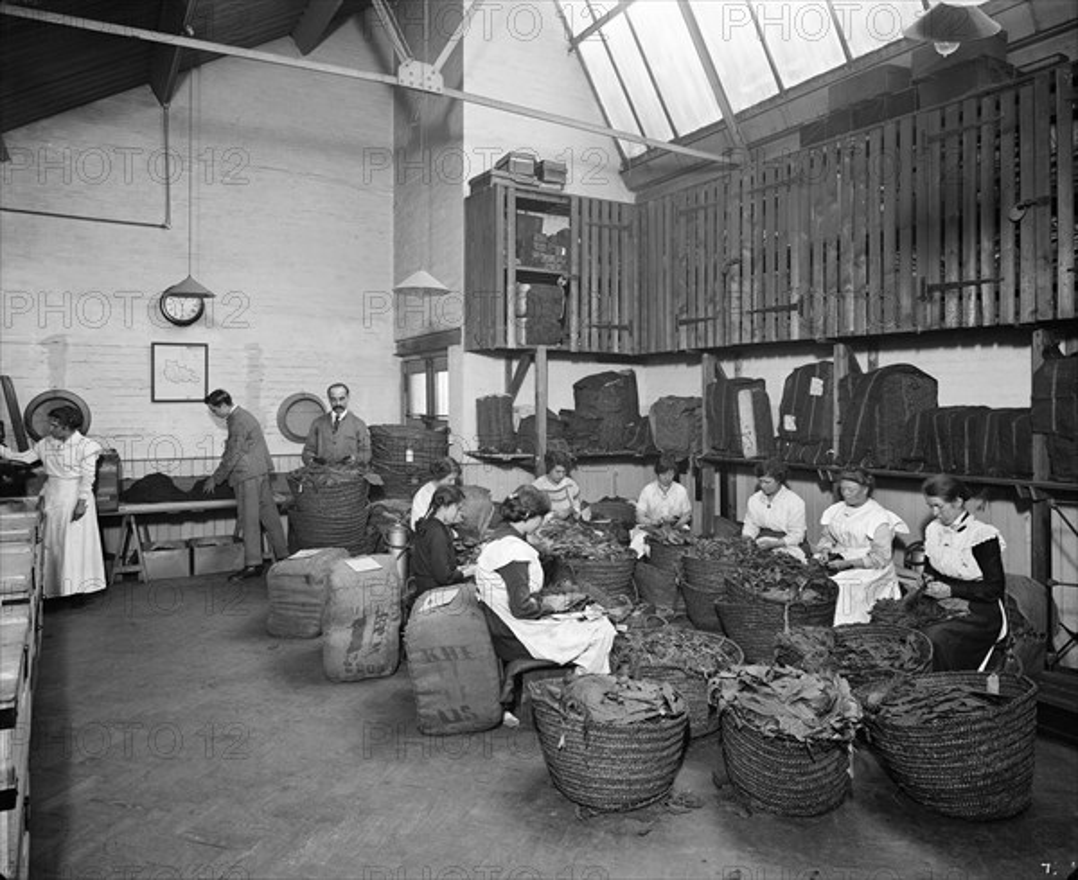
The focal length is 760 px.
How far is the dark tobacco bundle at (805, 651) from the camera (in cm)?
432.8
